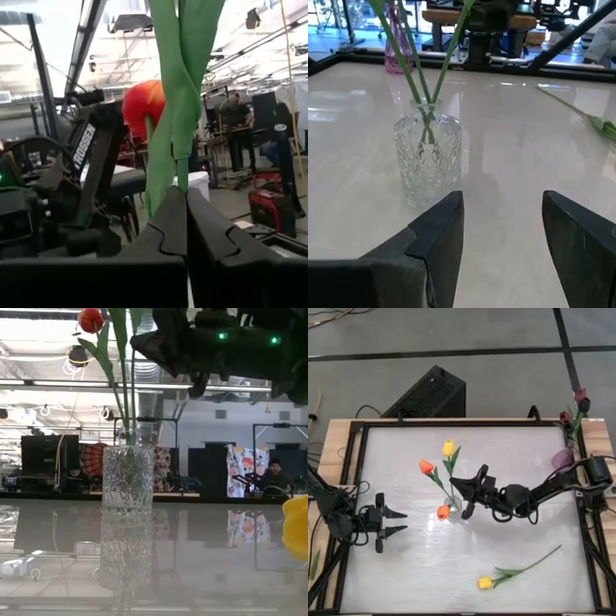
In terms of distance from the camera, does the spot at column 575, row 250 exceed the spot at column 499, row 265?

no

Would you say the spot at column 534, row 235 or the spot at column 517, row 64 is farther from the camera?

the spot at column 517, row 64

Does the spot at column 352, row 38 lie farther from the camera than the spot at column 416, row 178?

yes

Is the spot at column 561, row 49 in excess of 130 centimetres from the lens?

no

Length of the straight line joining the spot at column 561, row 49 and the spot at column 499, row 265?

57.3 centimetres

